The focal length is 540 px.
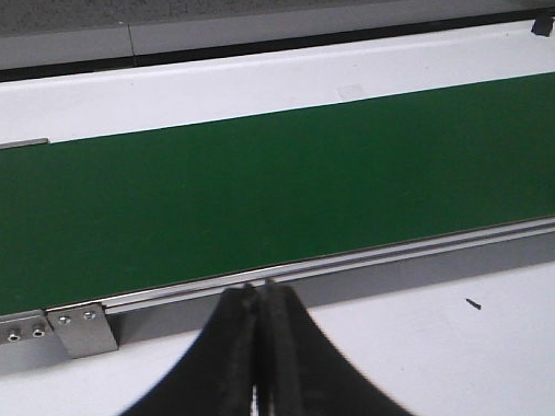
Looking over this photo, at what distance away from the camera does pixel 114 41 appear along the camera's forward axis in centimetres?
56.7

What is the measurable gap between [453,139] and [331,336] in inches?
7.34

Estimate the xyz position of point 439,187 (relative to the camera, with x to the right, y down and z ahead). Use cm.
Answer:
(12.1, -1.5, 40.9)

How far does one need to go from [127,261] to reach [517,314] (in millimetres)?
296

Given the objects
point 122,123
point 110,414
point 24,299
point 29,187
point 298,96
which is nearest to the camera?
point 24,299

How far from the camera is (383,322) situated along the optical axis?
416 millimetres

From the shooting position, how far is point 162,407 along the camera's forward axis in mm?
70

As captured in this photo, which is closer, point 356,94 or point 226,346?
point 226,346

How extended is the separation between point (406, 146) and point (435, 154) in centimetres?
2.3

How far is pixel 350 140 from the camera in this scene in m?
0.437

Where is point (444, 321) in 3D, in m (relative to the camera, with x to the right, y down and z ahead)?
(0.128, 0.086, 0.419)

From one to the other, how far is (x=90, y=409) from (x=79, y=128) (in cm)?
28.0

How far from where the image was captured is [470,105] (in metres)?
0.467

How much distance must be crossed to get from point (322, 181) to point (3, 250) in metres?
0.229

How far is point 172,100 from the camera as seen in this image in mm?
560

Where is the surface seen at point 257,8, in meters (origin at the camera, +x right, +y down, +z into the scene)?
(-0.021, -0.210, 0.564)

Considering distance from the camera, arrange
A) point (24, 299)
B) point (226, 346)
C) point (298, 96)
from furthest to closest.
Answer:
point (298, 96)
point (24, 299)
point (226, 346)

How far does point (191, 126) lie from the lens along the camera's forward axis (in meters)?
0.439

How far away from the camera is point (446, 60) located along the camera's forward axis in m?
0.620

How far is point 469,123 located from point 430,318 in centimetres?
16.4

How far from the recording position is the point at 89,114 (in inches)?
21.29

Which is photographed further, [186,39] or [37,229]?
[186,39]

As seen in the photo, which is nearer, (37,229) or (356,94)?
(37,229)
